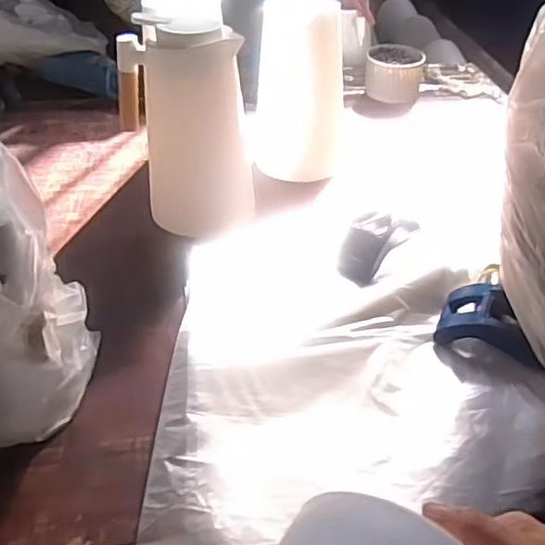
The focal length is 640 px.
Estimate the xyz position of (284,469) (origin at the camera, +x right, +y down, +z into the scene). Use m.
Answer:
(0.011, 0.161, 0.532)

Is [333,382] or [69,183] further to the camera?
[69,183]

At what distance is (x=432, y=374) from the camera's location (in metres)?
0.614

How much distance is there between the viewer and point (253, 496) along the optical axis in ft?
1.681

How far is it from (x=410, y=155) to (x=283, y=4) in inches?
11.77

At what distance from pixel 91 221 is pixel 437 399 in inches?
19.43

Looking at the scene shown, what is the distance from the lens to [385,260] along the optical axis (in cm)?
75.7

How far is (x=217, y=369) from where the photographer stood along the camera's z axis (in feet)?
1.955

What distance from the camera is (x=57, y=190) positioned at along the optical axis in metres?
0.888

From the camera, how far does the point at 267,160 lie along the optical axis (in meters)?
0.907

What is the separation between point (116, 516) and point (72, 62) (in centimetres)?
77.7

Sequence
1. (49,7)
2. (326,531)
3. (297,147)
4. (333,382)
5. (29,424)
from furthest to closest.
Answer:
(49,7)
(297,147)
(333,382)
(29,424)
(326,531)

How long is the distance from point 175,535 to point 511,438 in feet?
0.951

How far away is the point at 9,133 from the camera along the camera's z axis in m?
1.012

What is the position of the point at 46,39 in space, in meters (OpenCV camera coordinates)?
(-0.449, -0.468, 1.301)

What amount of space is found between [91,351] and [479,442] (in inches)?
14.41

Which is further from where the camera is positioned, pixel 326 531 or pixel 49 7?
pixel 49 7

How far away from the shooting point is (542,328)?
0.522 metres

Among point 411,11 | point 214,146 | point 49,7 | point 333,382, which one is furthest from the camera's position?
point 411,11

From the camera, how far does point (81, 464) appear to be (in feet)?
1.818

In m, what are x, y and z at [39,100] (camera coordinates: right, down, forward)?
(-0.395, -0.294, 1.115)

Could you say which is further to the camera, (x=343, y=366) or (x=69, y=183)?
(x=69, y=183)

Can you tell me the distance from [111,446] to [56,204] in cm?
40.2
